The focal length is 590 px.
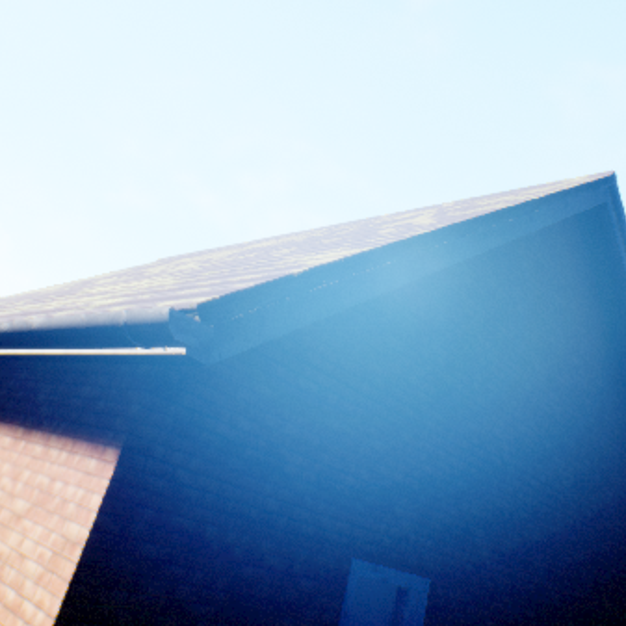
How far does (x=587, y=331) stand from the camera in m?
8.22

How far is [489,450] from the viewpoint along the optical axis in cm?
610

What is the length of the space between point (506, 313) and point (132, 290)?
12.9ft

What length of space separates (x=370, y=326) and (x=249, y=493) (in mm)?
1631

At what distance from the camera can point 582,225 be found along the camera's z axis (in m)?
8.23

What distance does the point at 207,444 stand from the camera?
371 cm

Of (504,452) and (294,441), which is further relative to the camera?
(504,452)

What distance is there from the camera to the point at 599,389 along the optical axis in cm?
834

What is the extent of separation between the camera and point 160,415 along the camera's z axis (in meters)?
3.49

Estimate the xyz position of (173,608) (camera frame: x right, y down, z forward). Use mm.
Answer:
(-757, 1594, 3535)

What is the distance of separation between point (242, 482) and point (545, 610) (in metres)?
4.52

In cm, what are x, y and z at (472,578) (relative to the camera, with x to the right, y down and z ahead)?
(146, 236, 573)

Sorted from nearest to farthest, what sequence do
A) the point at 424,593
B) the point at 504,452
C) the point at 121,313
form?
the point at 121,313 → the point at 424,593 → the point at 504,452

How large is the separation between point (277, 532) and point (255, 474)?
1.41 ft

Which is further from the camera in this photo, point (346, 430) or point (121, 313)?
point (346, 430)

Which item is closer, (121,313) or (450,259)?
(121,313)

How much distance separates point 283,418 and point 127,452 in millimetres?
1138

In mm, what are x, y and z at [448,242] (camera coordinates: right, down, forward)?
(1082, -570, 4652)

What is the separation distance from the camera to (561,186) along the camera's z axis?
7.22 metres

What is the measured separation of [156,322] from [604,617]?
758 cm

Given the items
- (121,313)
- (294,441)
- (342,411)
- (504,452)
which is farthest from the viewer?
(504,452)

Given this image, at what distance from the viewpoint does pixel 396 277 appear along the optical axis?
4284 millimetres

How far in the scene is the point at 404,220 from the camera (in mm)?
7516
